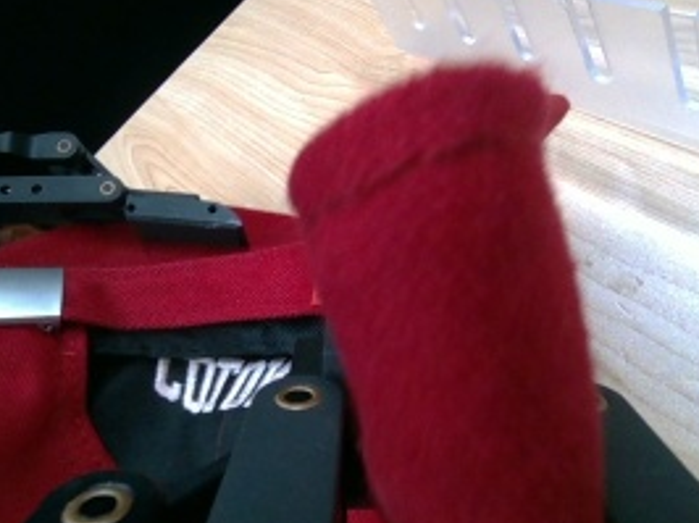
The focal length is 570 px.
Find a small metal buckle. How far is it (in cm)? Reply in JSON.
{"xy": [17, 295], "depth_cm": 14.6}
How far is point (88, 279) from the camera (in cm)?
15.3
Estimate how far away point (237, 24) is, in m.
0.47
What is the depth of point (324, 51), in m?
0.38
